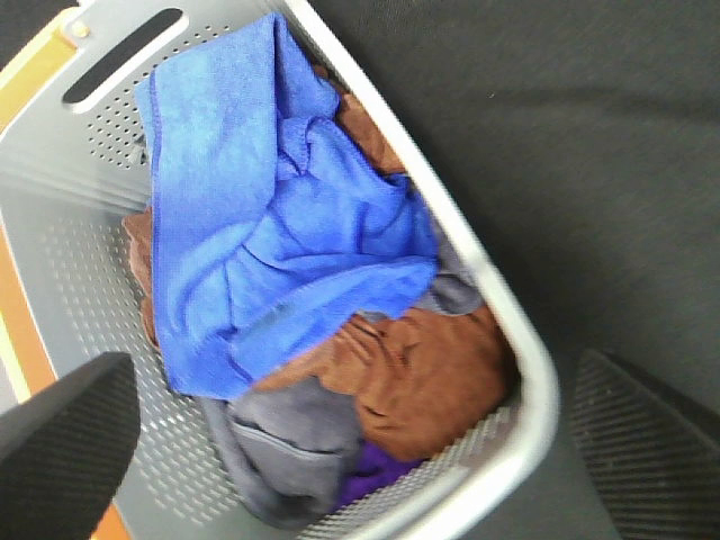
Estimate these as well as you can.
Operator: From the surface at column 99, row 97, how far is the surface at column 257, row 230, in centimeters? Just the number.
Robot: 15.3
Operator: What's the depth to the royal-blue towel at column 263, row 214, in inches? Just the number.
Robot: 16.5
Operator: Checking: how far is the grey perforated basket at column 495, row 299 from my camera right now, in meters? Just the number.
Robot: 0.265
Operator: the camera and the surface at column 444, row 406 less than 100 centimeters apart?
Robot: yep
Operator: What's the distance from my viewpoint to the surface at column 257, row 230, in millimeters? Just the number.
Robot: 419
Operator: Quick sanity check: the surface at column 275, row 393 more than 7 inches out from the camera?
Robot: yep
